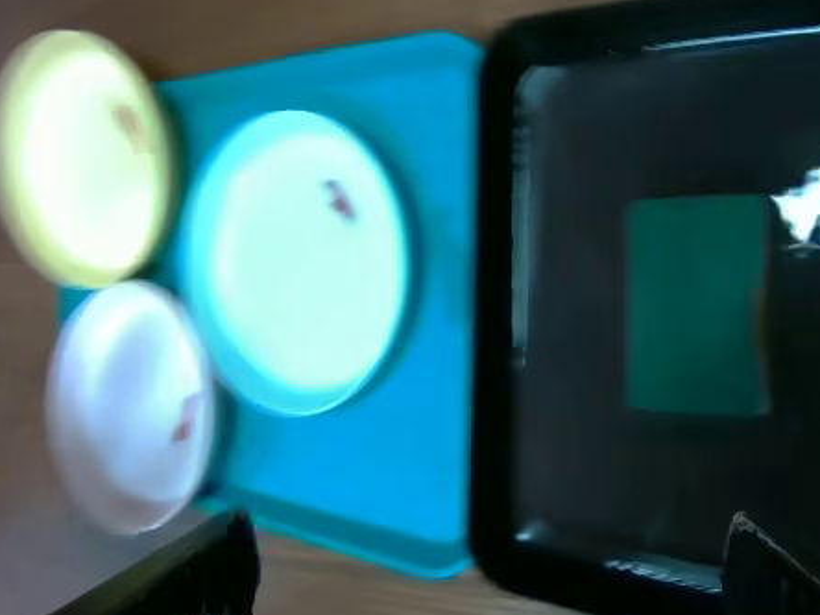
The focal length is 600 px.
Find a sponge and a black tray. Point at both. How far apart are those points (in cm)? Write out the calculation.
Sponge: pixel (697, 309), depth ≈ 25.5 cm
Black tray: pixel (503, 270), depth ≈ 31.0 cm
Gap across the image ≈ 8.4 cm
Depth gap = 31.0 − 25.5 = 5.5 cm
Distance = √(gap across the image² + depth gap²) = √(8.4² + 5.5²) = 10.0 cm
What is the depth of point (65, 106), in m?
0.458
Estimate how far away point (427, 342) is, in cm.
34.5
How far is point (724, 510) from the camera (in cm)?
27.6
